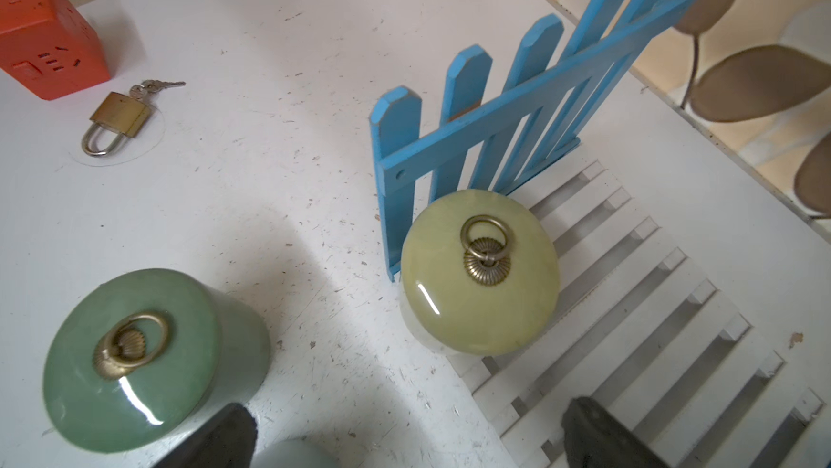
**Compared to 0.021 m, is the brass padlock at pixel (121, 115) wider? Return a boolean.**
True

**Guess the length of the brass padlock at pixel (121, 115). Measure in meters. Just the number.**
0.060

